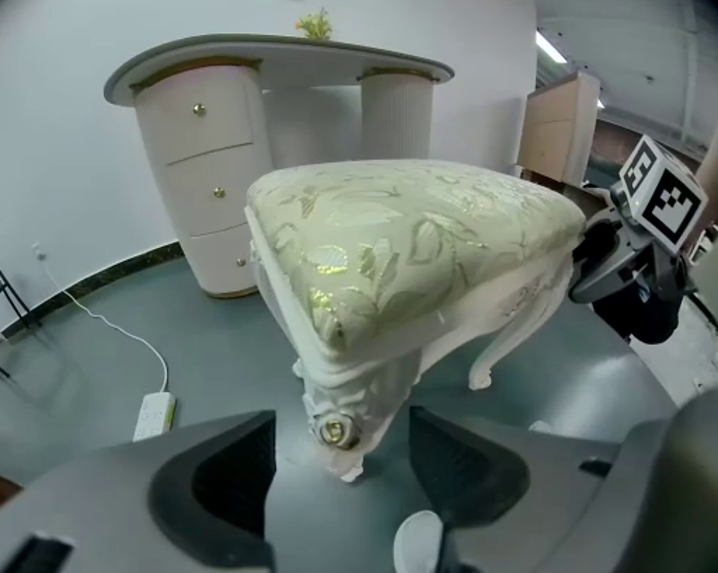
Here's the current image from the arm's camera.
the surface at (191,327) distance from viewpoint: 579 mm.
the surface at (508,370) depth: 466 mm.
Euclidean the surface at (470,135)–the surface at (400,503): 1837 mm.
